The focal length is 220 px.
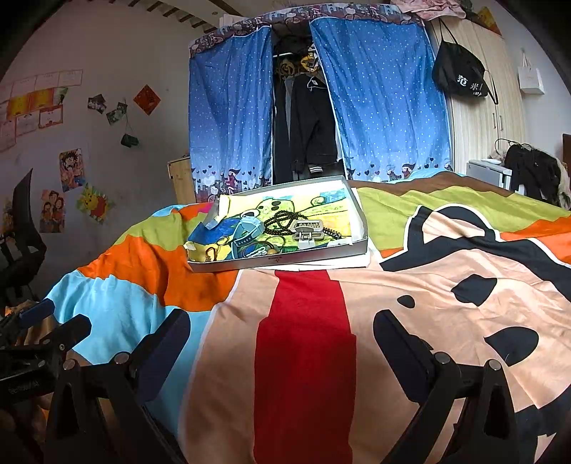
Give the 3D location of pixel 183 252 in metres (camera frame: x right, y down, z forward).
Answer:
(-0.236, 0.009, 0.488)

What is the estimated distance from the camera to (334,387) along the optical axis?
0.605 feet

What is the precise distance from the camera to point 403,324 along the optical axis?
23.0 cm

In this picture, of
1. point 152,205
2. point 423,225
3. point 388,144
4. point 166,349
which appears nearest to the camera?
point 166,349

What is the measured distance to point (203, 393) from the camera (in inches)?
7.49

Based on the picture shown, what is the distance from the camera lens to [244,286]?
1.288 feet

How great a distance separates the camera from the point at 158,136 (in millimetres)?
2093

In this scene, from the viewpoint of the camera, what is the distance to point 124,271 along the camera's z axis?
0.41 metres

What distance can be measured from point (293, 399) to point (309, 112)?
128.8 cm

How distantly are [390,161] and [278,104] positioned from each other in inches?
28.36

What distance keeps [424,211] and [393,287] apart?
0.23m

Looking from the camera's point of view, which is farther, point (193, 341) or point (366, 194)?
point (366, 194)

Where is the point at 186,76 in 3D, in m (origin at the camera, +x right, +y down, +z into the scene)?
(-1.399, -2.526, 2.239)

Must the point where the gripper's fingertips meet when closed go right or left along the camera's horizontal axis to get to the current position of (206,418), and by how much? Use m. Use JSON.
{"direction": "left", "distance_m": 0.077}

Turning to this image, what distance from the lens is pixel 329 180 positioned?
54.0cm

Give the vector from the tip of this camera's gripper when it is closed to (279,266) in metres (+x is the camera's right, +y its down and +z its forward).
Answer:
(-0.005, -0.003, 0.276)

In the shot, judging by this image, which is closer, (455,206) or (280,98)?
(455,206)

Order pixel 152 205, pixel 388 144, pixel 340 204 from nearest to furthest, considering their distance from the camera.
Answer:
pixel 340 204, pixel 388 144, pixel 152 205

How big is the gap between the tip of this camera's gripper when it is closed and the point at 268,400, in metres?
0.13

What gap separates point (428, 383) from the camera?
2.09 inches

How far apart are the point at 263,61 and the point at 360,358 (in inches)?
56.23

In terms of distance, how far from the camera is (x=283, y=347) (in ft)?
0.80

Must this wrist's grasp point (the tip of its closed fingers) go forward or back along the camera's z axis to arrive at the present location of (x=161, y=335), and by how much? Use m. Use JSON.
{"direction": "back", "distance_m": 0.051}

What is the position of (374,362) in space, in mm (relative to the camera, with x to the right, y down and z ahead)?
(99, 121, 196)

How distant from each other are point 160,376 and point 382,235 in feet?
1.43

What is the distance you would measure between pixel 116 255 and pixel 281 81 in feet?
4.05

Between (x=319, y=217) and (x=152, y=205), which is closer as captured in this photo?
(x=319, y=217)
